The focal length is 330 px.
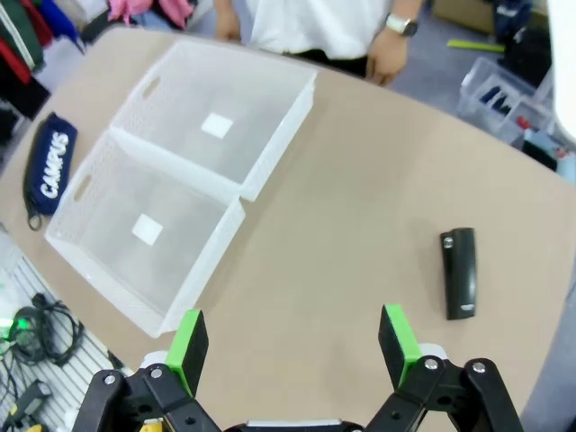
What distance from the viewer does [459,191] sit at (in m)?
0.434

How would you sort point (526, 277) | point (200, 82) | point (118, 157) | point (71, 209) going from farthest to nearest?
point (200, 82) > point (118, 157) > point (71, 209) > point (526, 277)

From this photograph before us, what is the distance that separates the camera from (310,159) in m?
0.486

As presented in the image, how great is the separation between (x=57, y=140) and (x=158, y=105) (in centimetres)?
25.2

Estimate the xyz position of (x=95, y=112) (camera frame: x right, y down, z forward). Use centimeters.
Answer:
(-42.6, -24.3, 60.7)

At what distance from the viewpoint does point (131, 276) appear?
18.53 inches

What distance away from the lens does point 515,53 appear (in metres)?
1.236

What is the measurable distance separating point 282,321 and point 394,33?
1.860 feet

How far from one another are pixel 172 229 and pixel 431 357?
0.451 metres

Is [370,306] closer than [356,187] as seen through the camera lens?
Yes

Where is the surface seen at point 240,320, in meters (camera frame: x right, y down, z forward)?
(-0.065, 0.134, 0.428)

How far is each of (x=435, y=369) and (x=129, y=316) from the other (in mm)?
385

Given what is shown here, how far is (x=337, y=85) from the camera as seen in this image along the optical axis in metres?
0.521

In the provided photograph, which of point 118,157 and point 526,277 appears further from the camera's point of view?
point 118,157

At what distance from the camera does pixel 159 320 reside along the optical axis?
41.6 cm

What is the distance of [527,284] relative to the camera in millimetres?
376

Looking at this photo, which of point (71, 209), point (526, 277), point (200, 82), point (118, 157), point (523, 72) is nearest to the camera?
point (526, 277)

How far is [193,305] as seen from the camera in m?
0.435

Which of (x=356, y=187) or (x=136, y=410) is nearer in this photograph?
(x=136, y=410)

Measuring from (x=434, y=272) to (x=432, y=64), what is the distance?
166.0 centimetres

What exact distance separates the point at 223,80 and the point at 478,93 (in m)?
1.508

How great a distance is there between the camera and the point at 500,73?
4.580ft

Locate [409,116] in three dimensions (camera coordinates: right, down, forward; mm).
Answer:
(196, -171, 483)
